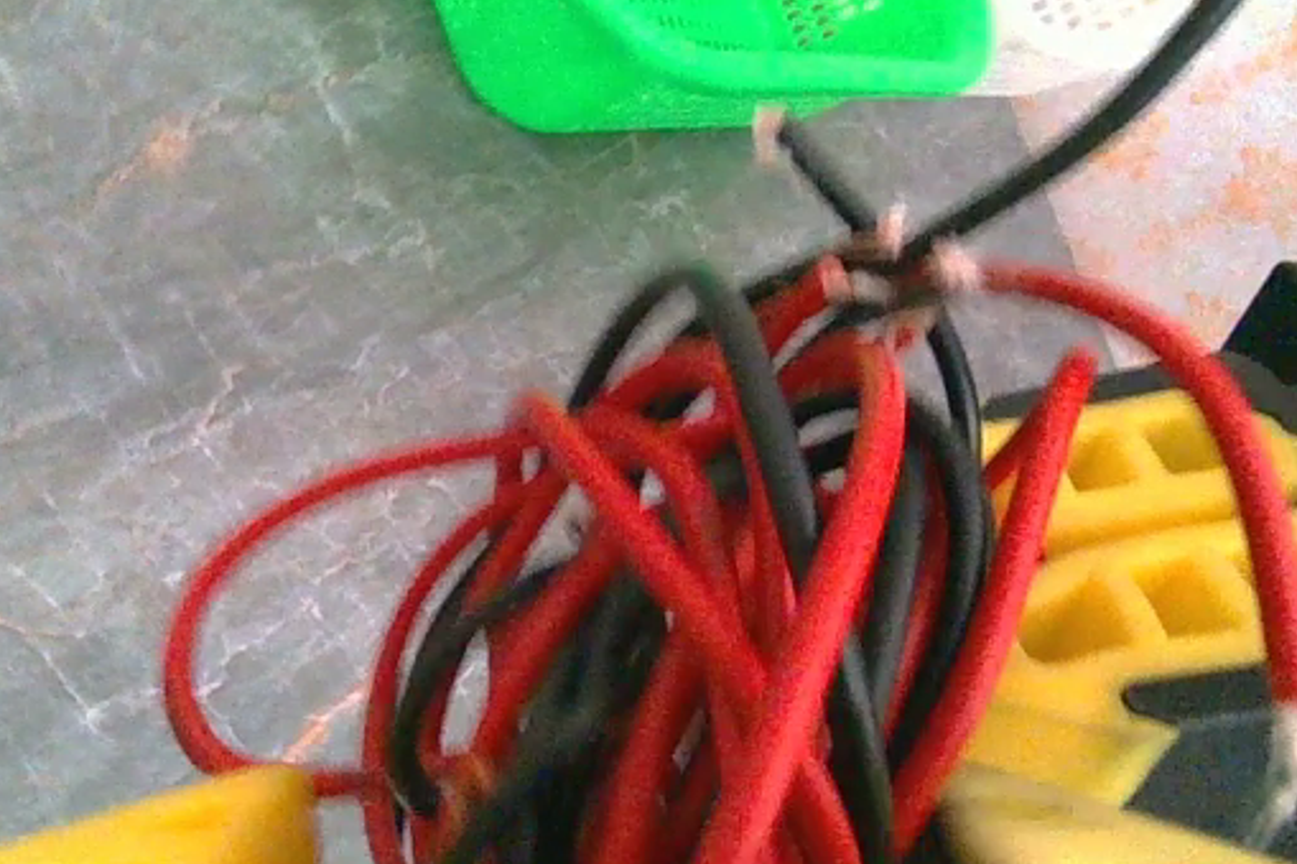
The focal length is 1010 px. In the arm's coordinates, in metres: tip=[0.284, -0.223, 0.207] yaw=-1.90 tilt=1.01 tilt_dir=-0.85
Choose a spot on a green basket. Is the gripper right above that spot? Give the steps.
Green basket: pixel (584, 6)
Where the gripper would land: (599, 811)
Error right in the image ≈ 0.071 m
Error up in the image ≈ 0.218 m
Image right, in the arm's axes = (cos(yaw), sin(yaw)) = (cos(-1.90), sin(-1.90)) = (-0.323, -0.946)
Image up, in the arm's axes = (-sin(yaw), cos(yaw)) = (0.946, -0.323)
Move = error right × image right + error up × image up = 0.071 × (-0.323, -0.946) + 0.218 × (0.946, -0.323) = (0.183, -0.138) m
New position = tip + move = (0.284, -0.223) + (0.183, -0.138) = (0.467, -0.361) m
Length of the move = √(0.183² + (-0.138)²) = 0.229 m
Lined up (within 0.02 m)? 0.229 ≥ 0.02, so no
